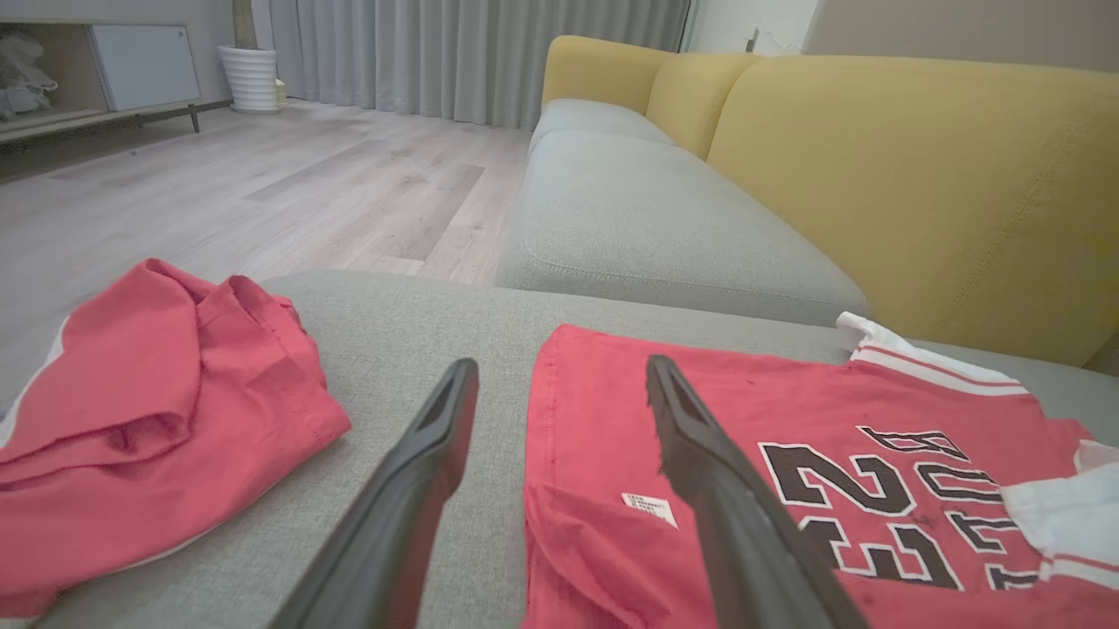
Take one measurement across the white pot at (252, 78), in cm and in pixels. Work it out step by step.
True size ~ 28.4 cm
Endpoints: (228, 80), (275, 78)
Size in the image = sqrt((275 - 228)**2 + (80 - 78)**2) = 47 px
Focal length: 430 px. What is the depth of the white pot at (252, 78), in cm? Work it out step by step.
Depth = focal length * true size / size in the image = 430 * 28.4 / 47 = 259.8 cm
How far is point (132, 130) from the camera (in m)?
2.034
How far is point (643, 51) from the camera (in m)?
2.496
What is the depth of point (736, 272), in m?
0.609
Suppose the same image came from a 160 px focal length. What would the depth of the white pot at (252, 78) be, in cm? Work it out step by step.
Depth = focal length * true size / size in the image = 160 * 28.4 / 47 = 96.7 cm
